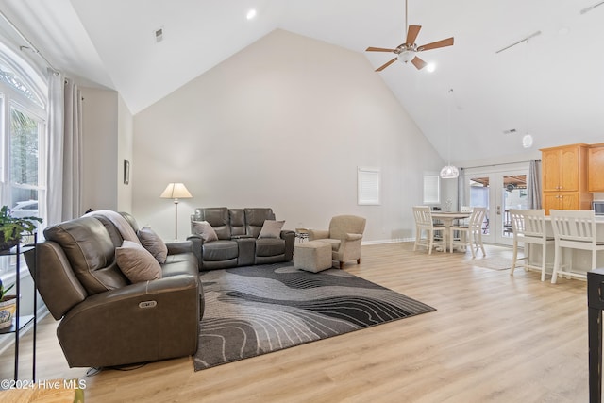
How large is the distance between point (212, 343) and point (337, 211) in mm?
5139

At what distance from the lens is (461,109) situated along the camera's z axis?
707cm

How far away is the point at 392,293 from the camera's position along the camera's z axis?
342 centimetres

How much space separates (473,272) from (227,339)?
4133mm

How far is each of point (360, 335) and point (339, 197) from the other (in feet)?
15.9

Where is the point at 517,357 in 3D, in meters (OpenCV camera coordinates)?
(1.64, 1.18, 2.07)

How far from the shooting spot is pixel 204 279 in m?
4.05

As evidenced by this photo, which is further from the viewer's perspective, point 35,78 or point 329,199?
point 329,199

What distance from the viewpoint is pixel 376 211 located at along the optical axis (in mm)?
7539

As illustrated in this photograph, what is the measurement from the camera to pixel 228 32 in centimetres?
475

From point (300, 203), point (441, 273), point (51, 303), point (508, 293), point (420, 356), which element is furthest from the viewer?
point (300, 203)

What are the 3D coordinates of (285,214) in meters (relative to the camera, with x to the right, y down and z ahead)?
(-0.39, 0.31, 6.39)

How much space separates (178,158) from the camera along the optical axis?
5.50 meters

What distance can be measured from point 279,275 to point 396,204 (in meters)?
4.87

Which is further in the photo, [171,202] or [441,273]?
[171,202]

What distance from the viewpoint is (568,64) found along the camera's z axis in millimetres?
4855

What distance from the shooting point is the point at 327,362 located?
6.56ft

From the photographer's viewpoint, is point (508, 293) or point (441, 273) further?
point (441, 273)

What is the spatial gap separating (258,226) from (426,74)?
5.54 m

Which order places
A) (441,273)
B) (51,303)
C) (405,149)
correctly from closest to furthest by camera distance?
(51,303)
(441,273)
(405,149)

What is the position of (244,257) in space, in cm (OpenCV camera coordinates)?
(-101, 99, 481)

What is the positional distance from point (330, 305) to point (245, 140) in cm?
423

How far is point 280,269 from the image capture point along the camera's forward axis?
15.2ft
